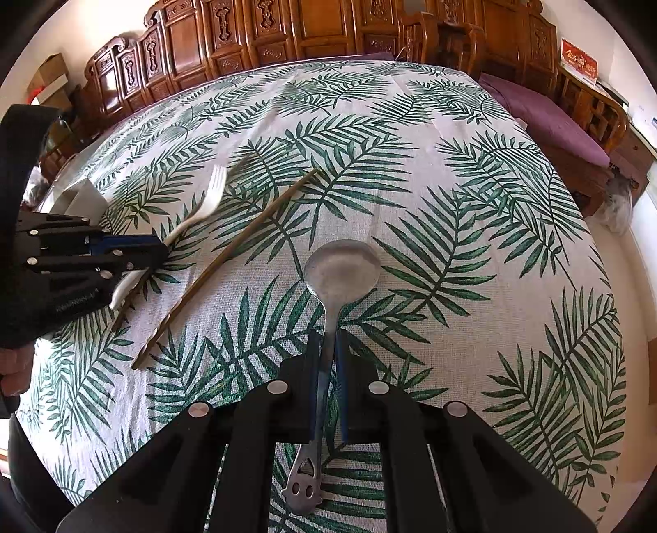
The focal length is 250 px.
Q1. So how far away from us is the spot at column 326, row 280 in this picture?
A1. ~14.3 centimeters

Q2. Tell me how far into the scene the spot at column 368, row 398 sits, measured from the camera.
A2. ~7.7 centimeters

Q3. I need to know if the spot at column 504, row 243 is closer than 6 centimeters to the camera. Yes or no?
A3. no

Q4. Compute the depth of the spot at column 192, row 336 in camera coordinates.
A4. ~14.0 centimeters

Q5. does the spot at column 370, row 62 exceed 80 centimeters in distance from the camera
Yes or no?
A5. no

